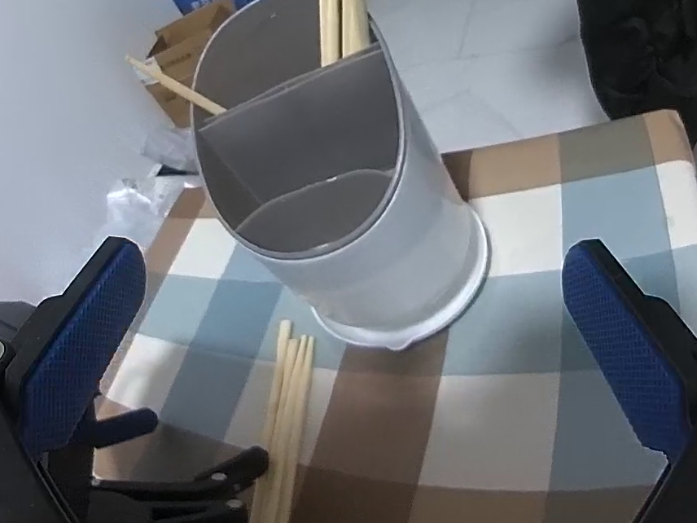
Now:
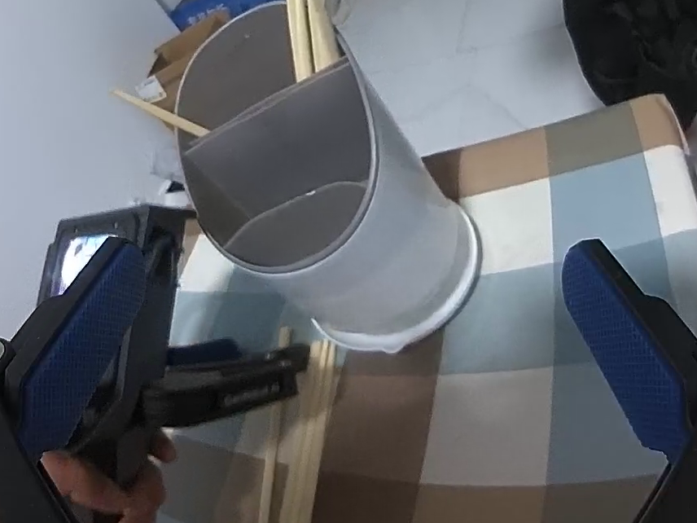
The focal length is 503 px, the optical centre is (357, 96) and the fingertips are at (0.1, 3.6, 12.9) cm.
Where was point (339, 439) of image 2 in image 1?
[337, 436]
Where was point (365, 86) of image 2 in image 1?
[395, 74]
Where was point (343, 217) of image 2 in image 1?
[365, 205]
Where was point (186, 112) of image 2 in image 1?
[203, 89]
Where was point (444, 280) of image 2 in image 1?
[454, 280]
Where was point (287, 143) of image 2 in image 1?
[309, 127]
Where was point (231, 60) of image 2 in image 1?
[253, 40]
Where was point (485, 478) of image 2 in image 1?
[486, 482]
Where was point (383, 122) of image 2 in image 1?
[410, 112]
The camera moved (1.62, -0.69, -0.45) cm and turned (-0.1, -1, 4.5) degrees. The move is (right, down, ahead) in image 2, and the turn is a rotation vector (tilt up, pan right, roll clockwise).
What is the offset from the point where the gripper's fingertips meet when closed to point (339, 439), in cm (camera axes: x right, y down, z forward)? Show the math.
Match in image 1: (337, 436)
Lens distortion: too large to triangulate
Depth by eye ≈ 23.2 cm
Right of the camera ≈ -1.0 cm
Down from the camera ≈ 19.0 cm
Offset = (right, down, depth) − fingertips = (-1.0, 19.0, 23.2) − (0.1, 3.6, 12.9) = (-1.1, 15.4, 10.3) cm
Between the fingers? no
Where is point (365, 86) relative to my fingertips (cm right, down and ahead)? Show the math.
Match in image 1: (395, 74)
Lens distortion: small
Without the rotation = (395, 74) rotated by (0.1, 1, -4.5) degrees = (402, 70)
Parallax in x = 402 − 365 = 37 px
Pixels from centre = 402 − 357 = 45 px
Depth = (focal length × move right − pixels from centre × move ahead) / parallax = (503 × 1.62 − 45 × (-0.45)) / 37 = (814.86 − (-20.25)) / 37 = 835.11 / 37 = 22.6 cm
Right of the camera = (x − centre x) × depth / focal length = (365 − 357) × 22.6 / 503 = 0.4 cm
Down from the camera = (y − centre y) × depth / focal length = (86 − 96) × 22.6 / 503 = -0.4 cm
Offset = (right, down, depth) − fingertips = (0.4, -0.4, 22.6) − (0.1, 3.6, 12.9) = (0.3, -4.0, 9.7) cm
Between the fingers? no
